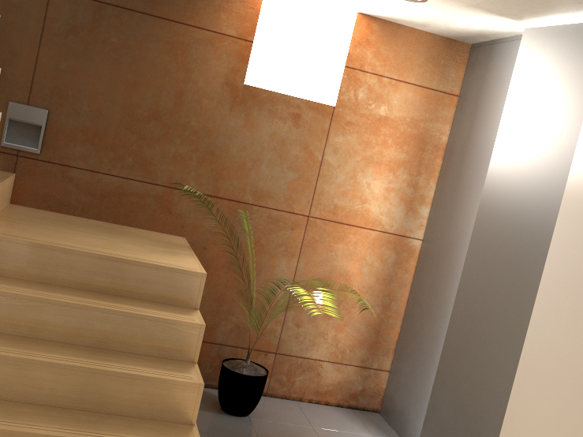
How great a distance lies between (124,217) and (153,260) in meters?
0.94

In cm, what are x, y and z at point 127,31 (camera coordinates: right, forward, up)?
(-96, 403, 110)

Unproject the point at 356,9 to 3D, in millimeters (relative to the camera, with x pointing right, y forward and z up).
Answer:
(396, 4295, 1285)

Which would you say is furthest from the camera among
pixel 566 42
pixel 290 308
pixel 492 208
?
pixel 290 308

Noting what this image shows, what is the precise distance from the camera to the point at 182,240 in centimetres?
417

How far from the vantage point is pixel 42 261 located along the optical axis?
3135 mm

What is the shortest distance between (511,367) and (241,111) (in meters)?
2.10

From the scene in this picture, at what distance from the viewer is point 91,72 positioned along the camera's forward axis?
158 inches

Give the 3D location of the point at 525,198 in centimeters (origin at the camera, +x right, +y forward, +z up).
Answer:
(117, 357, 10)

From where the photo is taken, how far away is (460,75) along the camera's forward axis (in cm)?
460

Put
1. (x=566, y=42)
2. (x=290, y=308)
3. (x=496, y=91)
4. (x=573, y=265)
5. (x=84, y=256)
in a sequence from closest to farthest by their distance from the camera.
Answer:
(x=573, y=265) → (x=84, y=256) → (x=566, y=42) → (x=496, y=91) → (x=290, y=308)

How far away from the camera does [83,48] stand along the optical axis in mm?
3983

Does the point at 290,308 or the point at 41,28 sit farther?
the point at 290,308

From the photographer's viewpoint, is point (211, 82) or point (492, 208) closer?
point (492, 208)

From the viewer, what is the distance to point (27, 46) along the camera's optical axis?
3902mm

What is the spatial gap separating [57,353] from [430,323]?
7.85ft

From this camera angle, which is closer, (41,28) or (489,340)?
(489,340)

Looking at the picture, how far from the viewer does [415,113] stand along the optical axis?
456 centimetres

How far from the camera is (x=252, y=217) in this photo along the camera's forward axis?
4.38 meters

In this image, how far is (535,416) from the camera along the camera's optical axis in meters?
2.97

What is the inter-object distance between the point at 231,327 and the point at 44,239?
1.57 m

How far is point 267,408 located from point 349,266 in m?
1.05

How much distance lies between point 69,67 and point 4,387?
2.01 meters
